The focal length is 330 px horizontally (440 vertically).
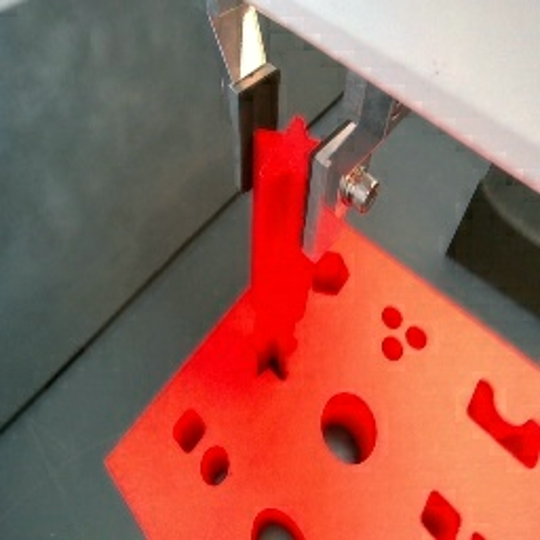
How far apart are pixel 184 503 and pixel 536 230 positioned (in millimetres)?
387

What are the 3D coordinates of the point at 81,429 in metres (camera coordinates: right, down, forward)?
(-0.150, 0.097, 0.270)

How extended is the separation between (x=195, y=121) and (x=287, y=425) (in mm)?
258

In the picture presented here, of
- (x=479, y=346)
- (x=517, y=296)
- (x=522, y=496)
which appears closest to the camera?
(x=522, y=496)

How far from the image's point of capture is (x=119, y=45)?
0.315 metres

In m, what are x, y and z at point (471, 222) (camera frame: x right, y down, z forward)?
(0.192, -0.035, 0.303)

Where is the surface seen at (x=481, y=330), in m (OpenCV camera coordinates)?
(0.162, 0.032, 0.242)

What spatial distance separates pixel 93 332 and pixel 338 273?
227mm

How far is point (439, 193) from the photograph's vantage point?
1.249ft

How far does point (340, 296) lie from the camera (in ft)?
0.856

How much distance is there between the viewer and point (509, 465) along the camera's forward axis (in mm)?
200

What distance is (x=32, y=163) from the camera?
0.280m

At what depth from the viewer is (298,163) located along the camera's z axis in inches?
5.50

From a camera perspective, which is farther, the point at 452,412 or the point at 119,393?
the point at 119,393

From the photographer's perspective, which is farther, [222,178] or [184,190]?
[222,178]

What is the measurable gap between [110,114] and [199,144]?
8.9 cm

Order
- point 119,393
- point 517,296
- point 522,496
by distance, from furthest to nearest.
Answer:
1. point 517,296
2. point 119,393
3. point 522,496

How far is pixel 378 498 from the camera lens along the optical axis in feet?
0.639

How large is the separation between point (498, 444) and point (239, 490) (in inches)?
6.46

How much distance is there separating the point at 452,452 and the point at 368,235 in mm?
189

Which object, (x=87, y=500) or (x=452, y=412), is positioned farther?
(x=87, y=500)

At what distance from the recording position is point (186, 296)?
327mm

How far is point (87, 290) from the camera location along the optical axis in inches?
11.91
